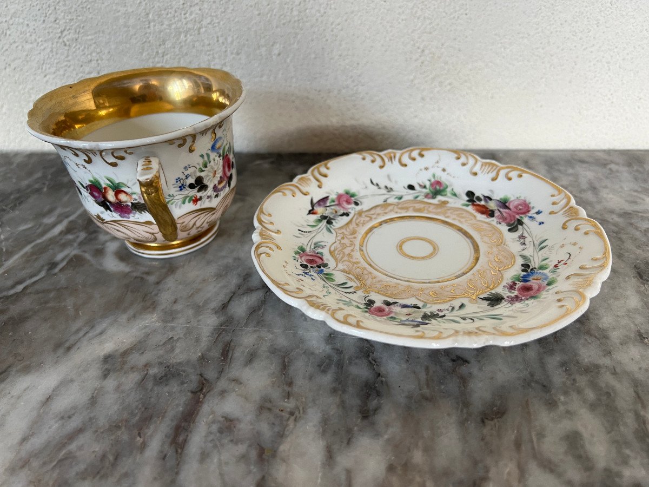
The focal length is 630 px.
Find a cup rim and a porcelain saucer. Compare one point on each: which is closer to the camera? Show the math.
Cup rim: pixel (131, 142), depth ~ 26.2 cm
Porcelain saucer: pixel (431, 249), depth ~ 31.4 cm
Depths: 26.2 < 31.4
Closer to the camera: cup rim
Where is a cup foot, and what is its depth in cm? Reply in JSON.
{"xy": [174, 245], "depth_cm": 32.4}
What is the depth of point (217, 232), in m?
0.344
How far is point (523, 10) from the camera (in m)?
0.351
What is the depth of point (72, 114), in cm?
31.2
